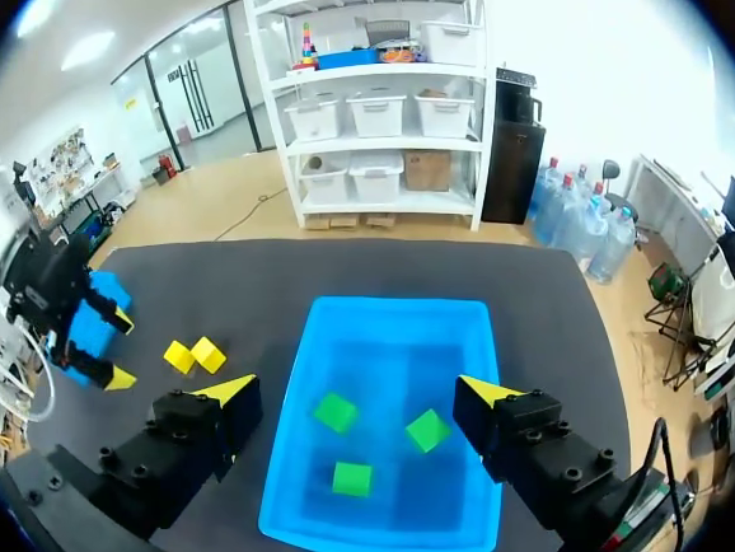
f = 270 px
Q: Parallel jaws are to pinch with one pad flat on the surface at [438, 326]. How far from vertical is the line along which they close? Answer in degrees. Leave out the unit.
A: 90
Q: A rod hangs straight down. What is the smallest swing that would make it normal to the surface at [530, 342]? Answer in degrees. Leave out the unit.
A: 0
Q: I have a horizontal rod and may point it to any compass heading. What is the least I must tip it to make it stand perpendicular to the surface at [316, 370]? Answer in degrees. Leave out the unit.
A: 2
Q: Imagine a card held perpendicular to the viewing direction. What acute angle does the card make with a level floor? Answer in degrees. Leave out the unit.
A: 44
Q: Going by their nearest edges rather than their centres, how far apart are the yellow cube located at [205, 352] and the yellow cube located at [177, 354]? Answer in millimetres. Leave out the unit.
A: 12
